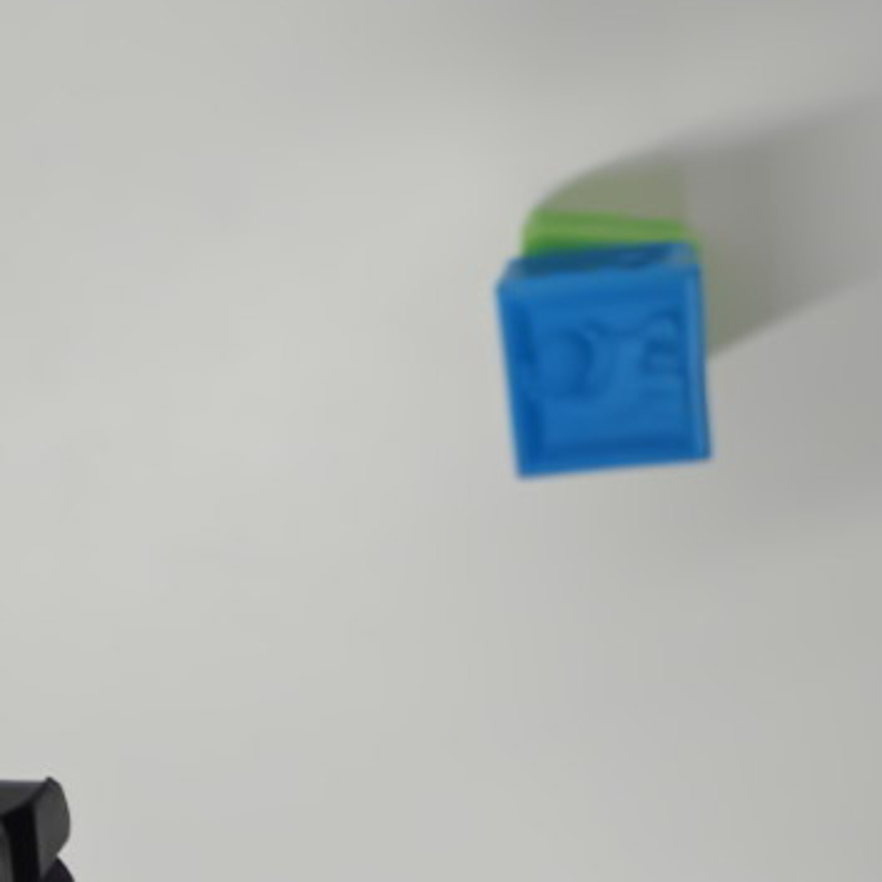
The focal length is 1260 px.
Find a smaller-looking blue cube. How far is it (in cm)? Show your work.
Pixel: (604, 327)
Edge pixels: (508, 367), (703, 349)
Size in pixels = sqrt((703 - 508)^2 + (367 - 349)^2) = 196 px
Physical size: about 5.2 cm
Depth = focal length * physical size / size in pixels = 1260 * 5.2 / 196 = 33.4 cm
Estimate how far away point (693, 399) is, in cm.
33.7
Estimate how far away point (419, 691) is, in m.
0.475
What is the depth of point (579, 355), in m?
0.337
